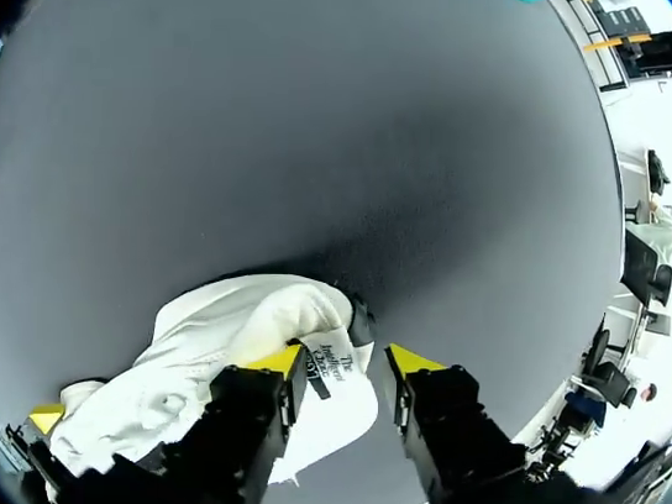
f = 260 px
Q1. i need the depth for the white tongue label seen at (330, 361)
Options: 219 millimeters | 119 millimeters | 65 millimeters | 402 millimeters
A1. 119 millimeters

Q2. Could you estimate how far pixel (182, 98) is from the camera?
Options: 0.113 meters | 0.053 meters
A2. 0.113 meters

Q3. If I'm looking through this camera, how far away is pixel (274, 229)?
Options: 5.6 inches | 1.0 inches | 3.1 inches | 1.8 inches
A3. 5.6 inches

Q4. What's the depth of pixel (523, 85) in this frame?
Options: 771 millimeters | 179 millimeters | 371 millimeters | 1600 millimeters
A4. 179 millimeters

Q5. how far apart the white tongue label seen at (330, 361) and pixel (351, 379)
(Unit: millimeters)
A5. 15 millimeters

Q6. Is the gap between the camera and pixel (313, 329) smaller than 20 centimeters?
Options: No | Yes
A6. Yes

